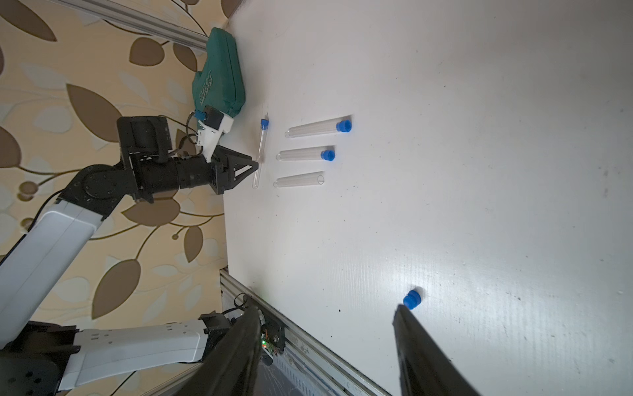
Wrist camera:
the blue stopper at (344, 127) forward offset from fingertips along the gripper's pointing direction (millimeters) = 259
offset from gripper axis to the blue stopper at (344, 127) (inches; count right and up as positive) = 1.1, 1.0
